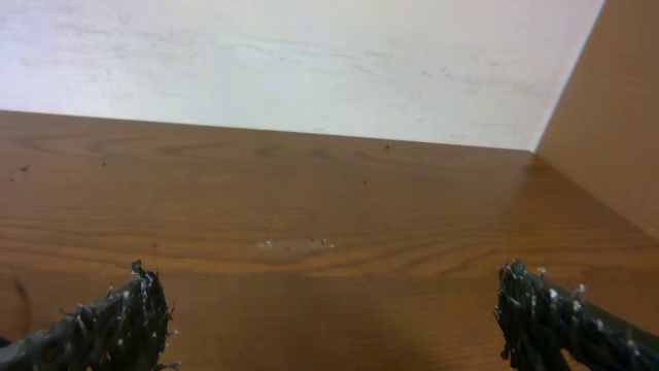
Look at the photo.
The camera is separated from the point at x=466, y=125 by 641 mm.
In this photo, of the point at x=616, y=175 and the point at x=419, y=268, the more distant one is the point at x=616, y=175.
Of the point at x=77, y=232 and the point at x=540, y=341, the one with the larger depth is the point at x=77, y=232.
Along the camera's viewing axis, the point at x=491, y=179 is 550 mm out.
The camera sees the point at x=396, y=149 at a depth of 603 mm.
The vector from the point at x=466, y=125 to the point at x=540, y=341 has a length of 619 mm.
